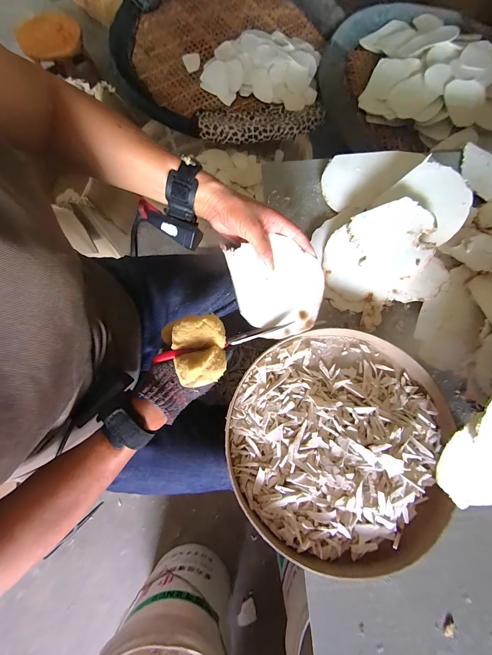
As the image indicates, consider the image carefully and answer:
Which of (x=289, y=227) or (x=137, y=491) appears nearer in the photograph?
(x=289, y=227)

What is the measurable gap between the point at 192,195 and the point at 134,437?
0.284 meters

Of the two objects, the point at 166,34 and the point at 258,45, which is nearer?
the point at 258,45

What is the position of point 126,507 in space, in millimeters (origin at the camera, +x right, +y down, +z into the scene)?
(-378, 567, 790)

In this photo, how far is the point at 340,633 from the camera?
322 millimetres

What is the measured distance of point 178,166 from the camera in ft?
0.969

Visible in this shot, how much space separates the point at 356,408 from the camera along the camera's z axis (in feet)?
1.152

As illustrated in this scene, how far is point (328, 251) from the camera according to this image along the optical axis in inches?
16.63

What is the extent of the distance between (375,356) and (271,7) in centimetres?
147.5

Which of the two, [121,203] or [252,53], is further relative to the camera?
[252,53]

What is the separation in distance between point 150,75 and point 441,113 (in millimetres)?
987

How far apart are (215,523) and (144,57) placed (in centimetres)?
166.5

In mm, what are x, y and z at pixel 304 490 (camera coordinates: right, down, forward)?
(78, 218, 334)

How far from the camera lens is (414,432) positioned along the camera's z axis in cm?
34.6

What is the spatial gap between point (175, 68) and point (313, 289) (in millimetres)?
1142

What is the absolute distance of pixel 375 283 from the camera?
0.400m

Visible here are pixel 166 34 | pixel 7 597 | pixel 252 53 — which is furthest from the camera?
pixel 166 34

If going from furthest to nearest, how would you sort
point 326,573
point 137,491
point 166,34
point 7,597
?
point 166,34 → point 7,597 → point 137,491 → point 326,573

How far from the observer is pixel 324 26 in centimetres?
99.7

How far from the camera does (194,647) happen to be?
0.466 meters

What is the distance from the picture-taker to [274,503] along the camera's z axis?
1.089ft

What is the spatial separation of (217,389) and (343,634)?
2.040 feet

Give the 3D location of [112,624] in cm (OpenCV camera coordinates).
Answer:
(-37.6, 83.6, 70.4)
